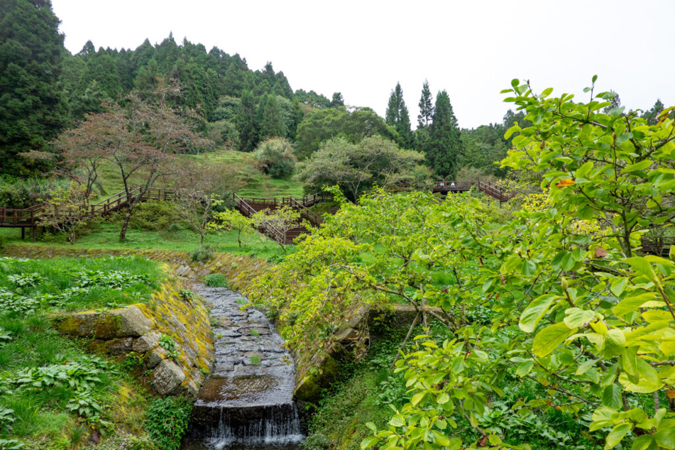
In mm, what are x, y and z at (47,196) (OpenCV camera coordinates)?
(-16722, -1674, 18141)

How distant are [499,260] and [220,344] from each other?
21.0ft

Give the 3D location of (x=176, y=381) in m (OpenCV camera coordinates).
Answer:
(-2.39, 2.33, 4.67)

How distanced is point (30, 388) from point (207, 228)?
49.2 feet

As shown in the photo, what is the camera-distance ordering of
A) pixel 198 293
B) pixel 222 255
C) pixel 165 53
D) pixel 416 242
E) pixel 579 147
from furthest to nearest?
1. pixel 165 53
2. pixel 222 255
3. pixel 198 293
4. pixel 416 242
5. pixel 579 147

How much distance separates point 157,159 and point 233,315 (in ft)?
42.0

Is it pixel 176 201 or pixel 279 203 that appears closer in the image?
pixel 279 203

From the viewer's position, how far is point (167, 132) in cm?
1748

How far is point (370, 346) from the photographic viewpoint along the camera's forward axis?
5016 millimetres

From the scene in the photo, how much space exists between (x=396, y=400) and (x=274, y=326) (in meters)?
4.95

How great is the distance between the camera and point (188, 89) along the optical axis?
148ft

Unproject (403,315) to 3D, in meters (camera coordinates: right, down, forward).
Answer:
(1.10, 1.51, 5.21)

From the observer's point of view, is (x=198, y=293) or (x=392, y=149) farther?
(x=392, y=149)

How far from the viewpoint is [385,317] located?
5.22 m

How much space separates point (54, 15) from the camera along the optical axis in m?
25.1

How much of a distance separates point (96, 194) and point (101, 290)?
73.8ft

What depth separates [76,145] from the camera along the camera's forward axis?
1622 cm

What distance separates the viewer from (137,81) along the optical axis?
44031 mm

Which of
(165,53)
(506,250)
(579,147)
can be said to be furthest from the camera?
(165,53)

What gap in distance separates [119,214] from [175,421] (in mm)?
20958

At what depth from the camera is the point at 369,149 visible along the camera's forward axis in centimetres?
2253

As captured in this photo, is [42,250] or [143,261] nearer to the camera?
[143,261]

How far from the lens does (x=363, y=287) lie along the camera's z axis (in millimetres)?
3557
